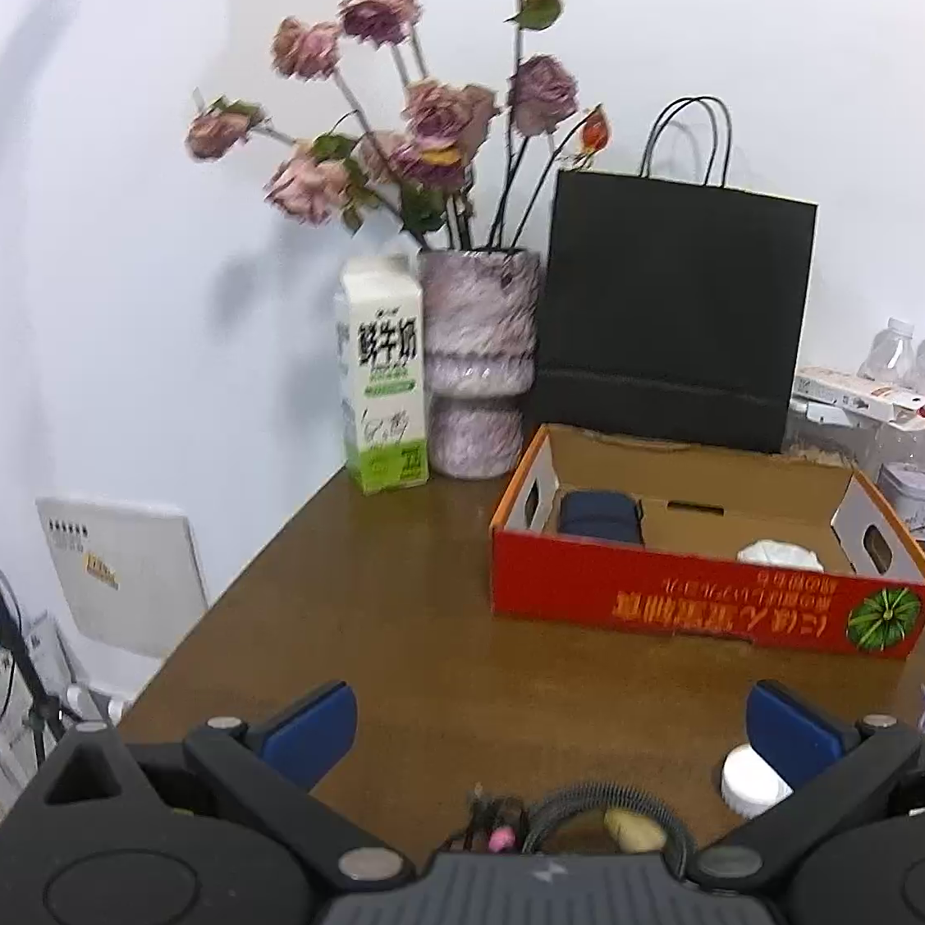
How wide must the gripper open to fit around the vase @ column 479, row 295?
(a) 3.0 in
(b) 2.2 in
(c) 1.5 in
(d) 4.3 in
d
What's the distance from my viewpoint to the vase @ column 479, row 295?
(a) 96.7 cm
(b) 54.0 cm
b
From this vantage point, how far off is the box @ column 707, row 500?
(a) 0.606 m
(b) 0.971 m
a
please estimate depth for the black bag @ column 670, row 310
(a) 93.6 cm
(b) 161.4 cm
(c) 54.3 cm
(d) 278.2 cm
c
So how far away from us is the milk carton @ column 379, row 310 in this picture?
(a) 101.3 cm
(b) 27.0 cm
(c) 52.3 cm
c
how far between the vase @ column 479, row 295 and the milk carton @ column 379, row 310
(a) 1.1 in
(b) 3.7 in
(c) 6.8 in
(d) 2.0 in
b
